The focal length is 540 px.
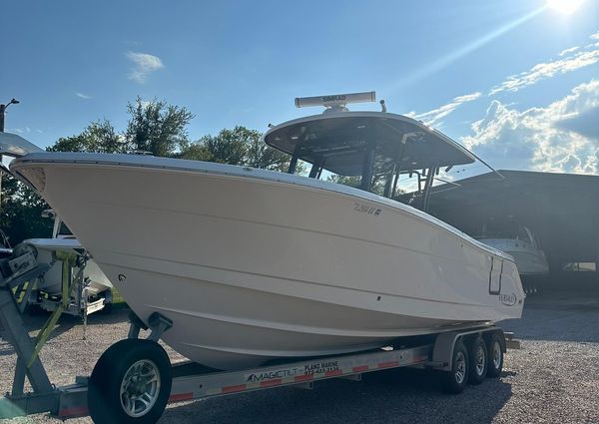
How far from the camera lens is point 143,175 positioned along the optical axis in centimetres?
382

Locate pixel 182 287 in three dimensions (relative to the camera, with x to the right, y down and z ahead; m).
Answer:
(-0.92, 0.59, 4.18)

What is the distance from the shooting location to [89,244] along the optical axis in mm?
4117

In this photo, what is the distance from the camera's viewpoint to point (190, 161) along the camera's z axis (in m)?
3.90

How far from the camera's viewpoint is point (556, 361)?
26.4 feet

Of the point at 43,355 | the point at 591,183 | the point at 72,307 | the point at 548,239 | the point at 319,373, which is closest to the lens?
the point at 319,373

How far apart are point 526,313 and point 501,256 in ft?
29.3

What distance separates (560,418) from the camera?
17.2 feet

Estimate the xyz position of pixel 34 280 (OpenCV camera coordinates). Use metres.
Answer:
(-2.05, 0.53, 4.14)

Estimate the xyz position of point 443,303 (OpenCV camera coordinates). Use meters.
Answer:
(1.59, 1.01, 5.91)

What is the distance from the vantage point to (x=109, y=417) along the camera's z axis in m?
3.56

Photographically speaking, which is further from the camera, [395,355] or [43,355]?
[43,355]

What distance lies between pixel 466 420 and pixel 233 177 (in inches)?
133

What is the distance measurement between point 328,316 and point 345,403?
152 cm

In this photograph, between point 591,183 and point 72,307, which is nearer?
point 72,307

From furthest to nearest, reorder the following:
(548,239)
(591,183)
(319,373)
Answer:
(548,239) > (591,183) > (319,373)

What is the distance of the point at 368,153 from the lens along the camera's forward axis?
5992mm

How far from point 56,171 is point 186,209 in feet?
3.07

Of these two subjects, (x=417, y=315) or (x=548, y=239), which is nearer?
(x=417, y=315)

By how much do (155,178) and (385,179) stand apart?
313cm

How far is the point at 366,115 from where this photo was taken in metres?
5.65

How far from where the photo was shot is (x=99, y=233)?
4059mm

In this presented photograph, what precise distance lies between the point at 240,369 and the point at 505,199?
1833cm
